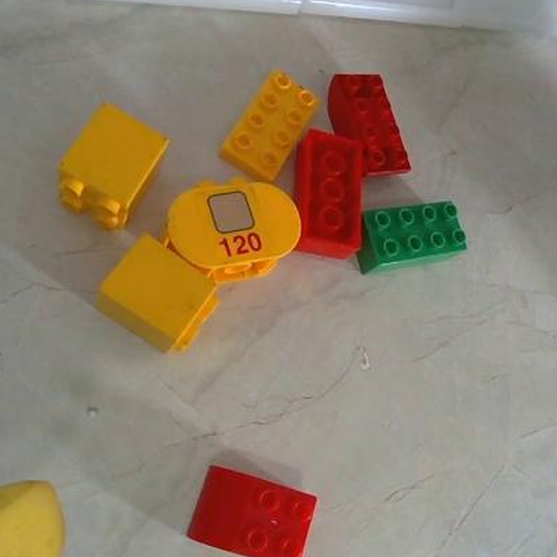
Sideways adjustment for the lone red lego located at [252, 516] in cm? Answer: left 3.2 centimetres
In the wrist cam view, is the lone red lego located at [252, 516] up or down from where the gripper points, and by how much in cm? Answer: down 11.1 centimetres
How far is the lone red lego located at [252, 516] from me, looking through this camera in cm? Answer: 23.3 centimetres
